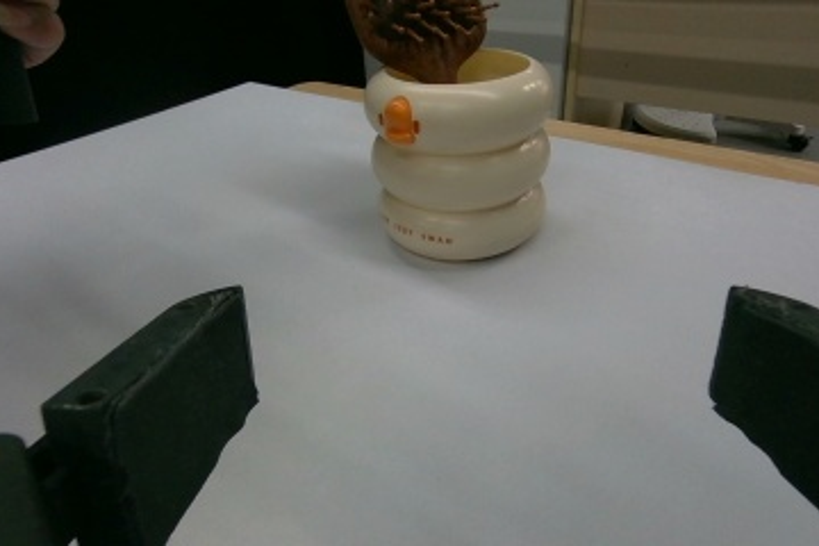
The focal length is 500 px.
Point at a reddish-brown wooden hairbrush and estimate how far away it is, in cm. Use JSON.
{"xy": [422, 35], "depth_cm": 25.8}
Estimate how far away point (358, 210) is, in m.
0.347
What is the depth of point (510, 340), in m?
0.235
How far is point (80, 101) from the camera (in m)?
0.868
